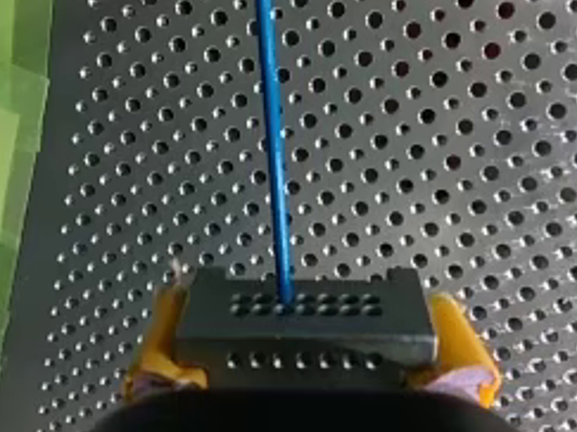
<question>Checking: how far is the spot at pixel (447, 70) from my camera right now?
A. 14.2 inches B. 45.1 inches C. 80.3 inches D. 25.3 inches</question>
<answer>A</answer>
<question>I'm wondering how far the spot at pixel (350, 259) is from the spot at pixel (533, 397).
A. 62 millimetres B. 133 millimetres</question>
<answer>B</answer>
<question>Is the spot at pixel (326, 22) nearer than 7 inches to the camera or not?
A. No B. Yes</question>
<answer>A</answer>
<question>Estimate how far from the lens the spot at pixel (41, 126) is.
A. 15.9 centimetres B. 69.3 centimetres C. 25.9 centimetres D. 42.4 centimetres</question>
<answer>D</answer>
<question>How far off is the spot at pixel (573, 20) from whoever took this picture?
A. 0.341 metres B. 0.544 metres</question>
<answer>A</answer>
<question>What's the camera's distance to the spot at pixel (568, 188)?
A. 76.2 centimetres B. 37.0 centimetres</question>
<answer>B</answer>
